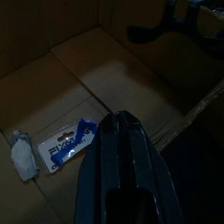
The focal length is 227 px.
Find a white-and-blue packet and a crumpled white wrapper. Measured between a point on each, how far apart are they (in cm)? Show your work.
White-and-blue packet: at (67, 144), depth ≈ 34.8 cm
Crumpled white wrapper: at (23, 154), depth ≈ 32.6 cm
Gap across the image ≈ 6.1 cm
Depth gap = 34.8 − 32.6 = 2.2 cm
Total distance = √(gap across the image² + depth gap²) = √(6.1² + 2.2²) = 6.5 cm
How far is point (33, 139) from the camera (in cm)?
34.9
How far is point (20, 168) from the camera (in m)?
0.316
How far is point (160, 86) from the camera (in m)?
0.425
